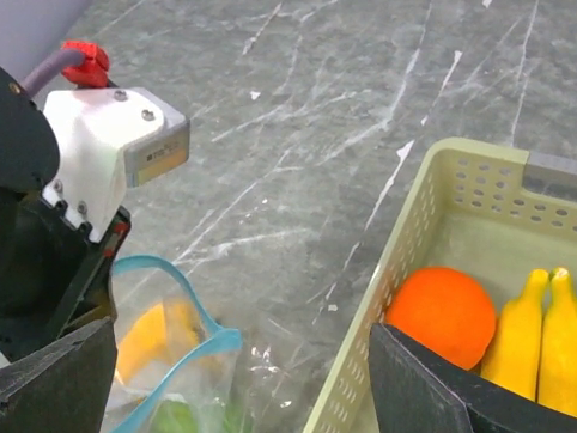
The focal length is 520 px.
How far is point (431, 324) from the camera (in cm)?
33.6
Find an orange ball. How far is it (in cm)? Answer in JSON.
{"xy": [441, 309], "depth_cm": 33.8}
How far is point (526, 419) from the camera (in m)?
0.077
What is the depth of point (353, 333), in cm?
33.5
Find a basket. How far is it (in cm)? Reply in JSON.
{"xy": [511, 212], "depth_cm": 39.6}
